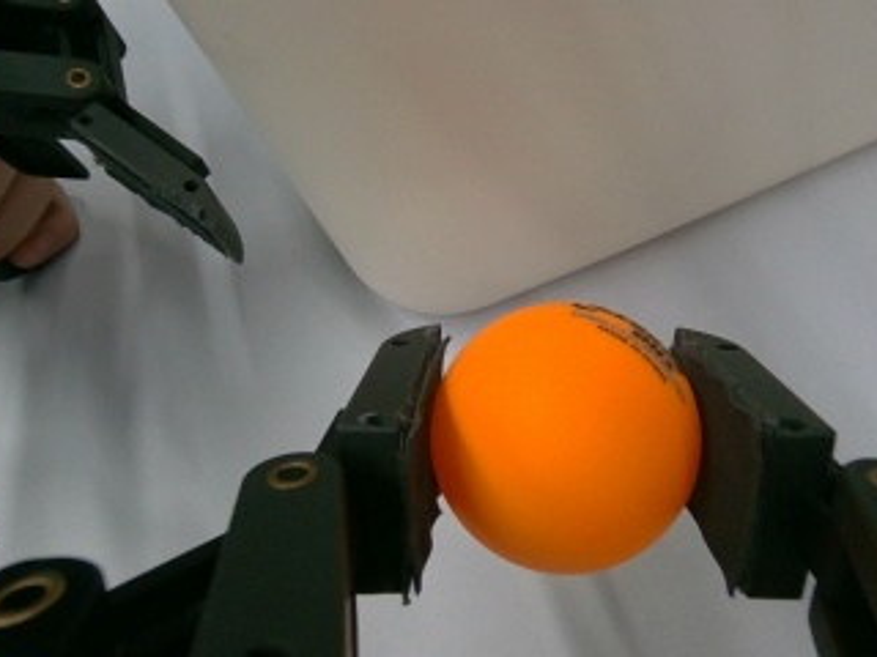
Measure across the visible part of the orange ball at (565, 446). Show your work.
Actual span ≈ 3.3 cm
Edges: (565, 302), (565, 573)
Apparent span = 573 − 302 = 271 px
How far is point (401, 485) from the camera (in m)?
0.063
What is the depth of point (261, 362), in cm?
19.1
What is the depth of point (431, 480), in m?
0.075
